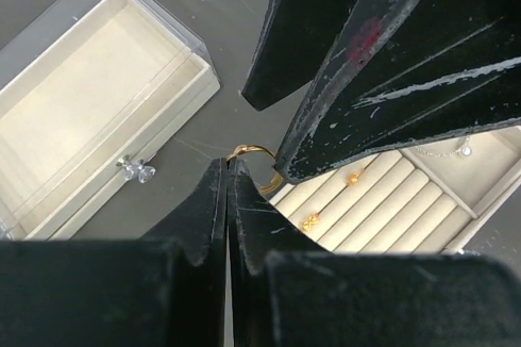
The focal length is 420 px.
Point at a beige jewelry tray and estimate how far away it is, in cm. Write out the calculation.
Location: (27, 167)
Edges: (6, 47), (121, 174)
Apparent span = √((121 - 6)² + (174 - 47)²) = 171 px
Physical span ≈ 15.3 cm
Distance = focal length × physical span / apparent span = 420 × 15.3 / 171 = 37.6 cm
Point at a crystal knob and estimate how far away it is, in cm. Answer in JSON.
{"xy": [136, 168], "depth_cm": 37.0}
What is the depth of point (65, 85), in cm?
41.3
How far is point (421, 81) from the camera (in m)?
0.109
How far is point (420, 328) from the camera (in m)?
0.030
